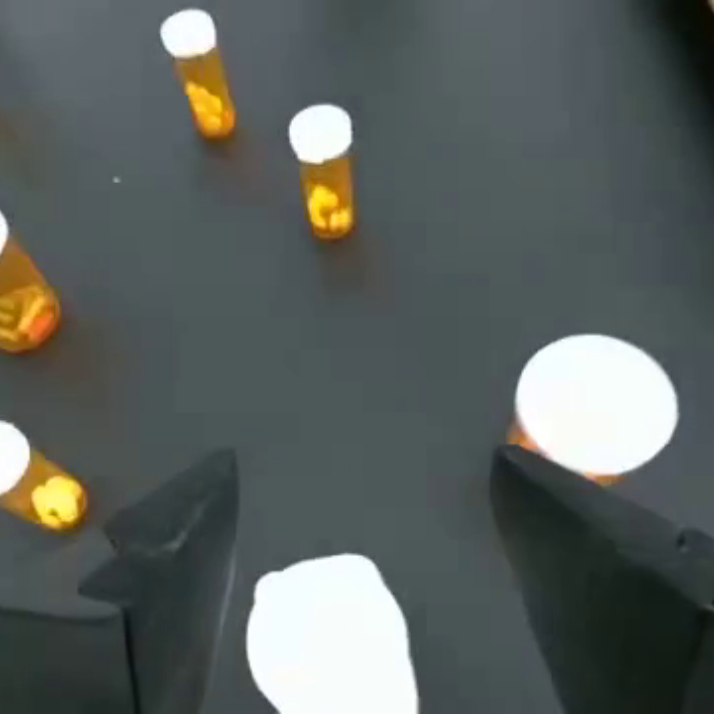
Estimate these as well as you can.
(1) Side offset from my fingertips to the small white round medicine bottle in centimetres?
Solution: Left by 0.3 cm
(2) Suppose you drive the end effector forward by 6 cm. Would you still come up short of the small white round medicine bottle?
Solution: No
(3) Up or down in my own frame, to aim at the small white round medicine bottle?
Solution: Down
